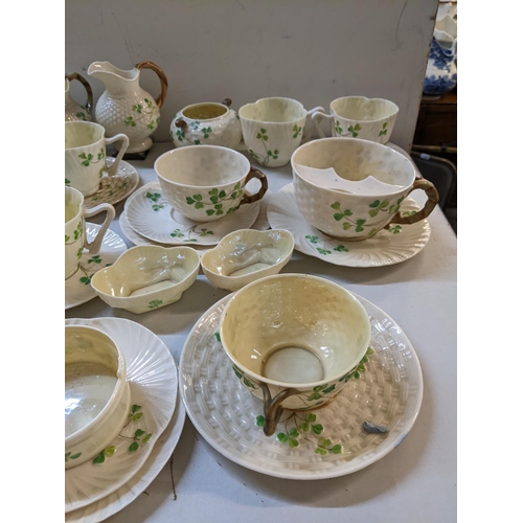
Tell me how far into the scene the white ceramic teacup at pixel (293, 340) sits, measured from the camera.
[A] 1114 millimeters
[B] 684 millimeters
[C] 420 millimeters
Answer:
C
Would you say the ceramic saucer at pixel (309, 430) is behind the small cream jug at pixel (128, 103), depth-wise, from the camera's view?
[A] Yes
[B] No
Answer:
B
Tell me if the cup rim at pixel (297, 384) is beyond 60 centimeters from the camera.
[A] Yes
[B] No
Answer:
B
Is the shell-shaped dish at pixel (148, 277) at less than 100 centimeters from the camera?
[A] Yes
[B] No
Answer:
A
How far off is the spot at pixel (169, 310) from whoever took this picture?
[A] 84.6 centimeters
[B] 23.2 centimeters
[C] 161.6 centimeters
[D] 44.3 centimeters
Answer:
D
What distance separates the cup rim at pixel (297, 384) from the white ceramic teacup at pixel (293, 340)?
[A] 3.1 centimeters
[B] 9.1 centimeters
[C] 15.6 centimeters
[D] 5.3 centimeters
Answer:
B
